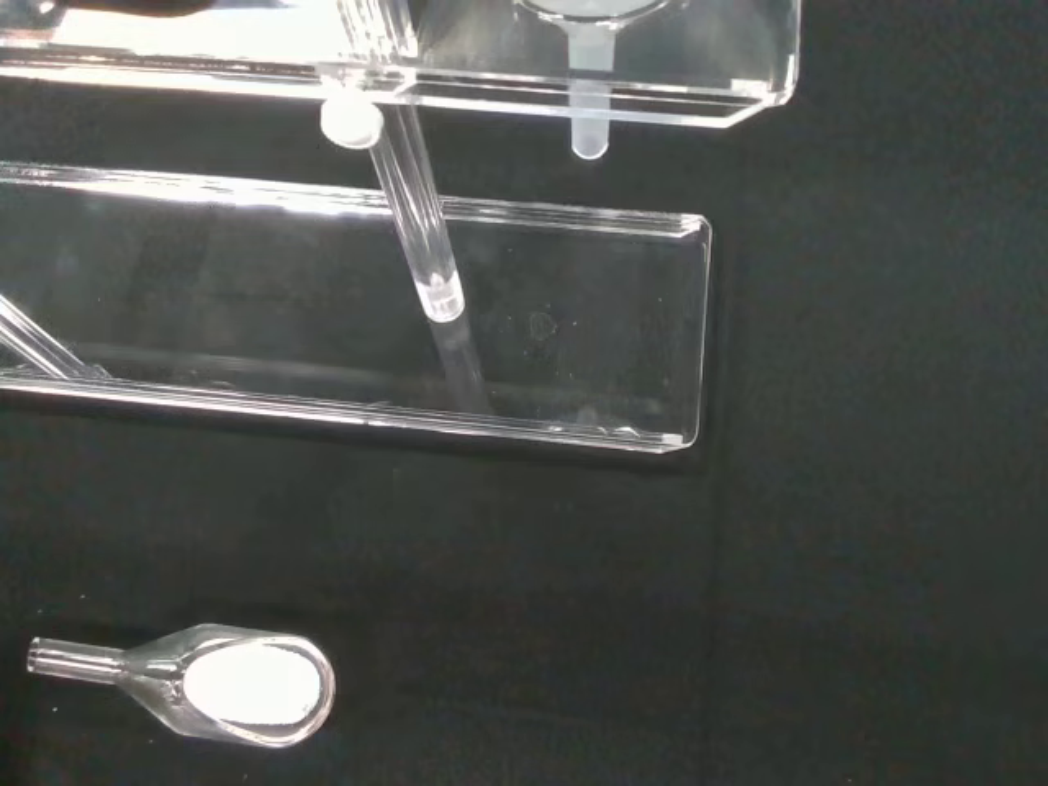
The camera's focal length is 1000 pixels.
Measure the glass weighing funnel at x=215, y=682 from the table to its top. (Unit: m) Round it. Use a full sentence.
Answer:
The glass weighing funnel at x=215, y=682 rises 0.02 meters from the table.
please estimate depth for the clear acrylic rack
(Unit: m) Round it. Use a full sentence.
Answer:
The camera sees the clear acrylic rack at a depth of 0.38 meters.
